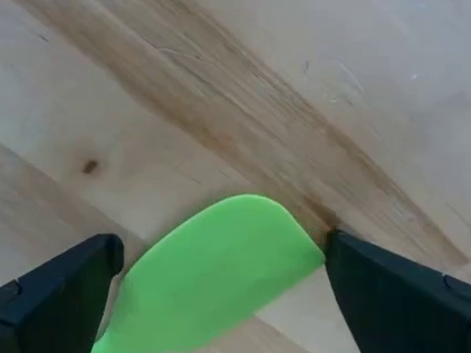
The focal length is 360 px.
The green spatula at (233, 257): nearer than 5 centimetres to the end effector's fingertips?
yes
